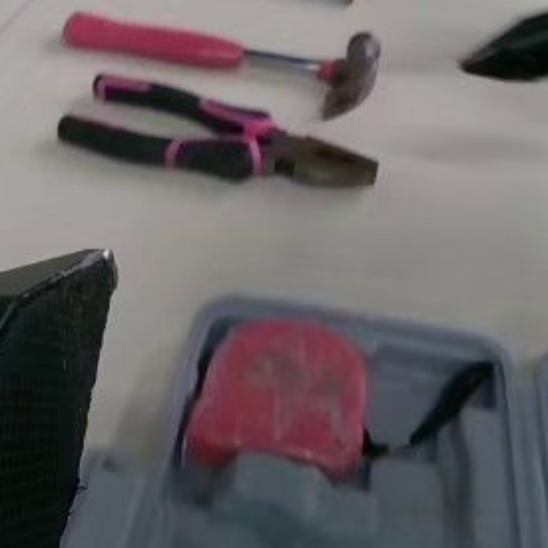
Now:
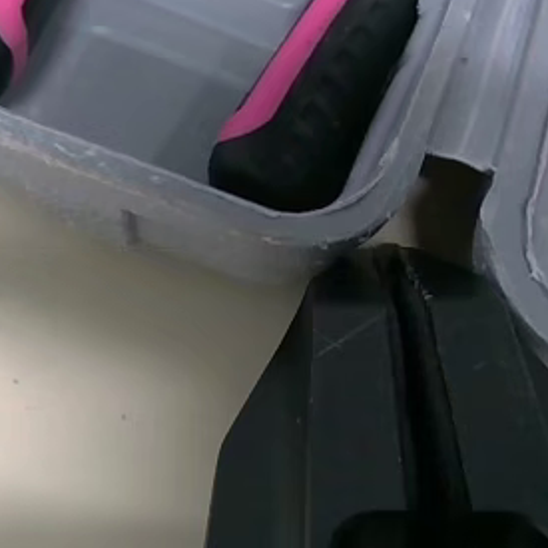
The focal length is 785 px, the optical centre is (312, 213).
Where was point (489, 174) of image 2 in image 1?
out of view
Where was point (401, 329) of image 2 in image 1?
on the gripper
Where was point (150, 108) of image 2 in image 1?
out of view
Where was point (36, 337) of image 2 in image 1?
out of view
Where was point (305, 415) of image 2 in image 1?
on the gripper
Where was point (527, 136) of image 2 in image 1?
out of view
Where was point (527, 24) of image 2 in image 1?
out of view
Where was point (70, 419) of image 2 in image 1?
out of view
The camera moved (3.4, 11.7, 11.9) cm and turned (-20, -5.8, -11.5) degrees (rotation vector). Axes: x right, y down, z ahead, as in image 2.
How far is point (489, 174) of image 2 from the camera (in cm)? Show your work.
Same point in image 1: out of view, so can't triangulate
Depth by eye ≈ 8.8 cm
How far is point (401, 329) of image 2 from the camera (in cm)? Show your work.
Same point in image 1: it moves with the camera, so can't triangulate
Depth by eye ≈ 7.9 cm
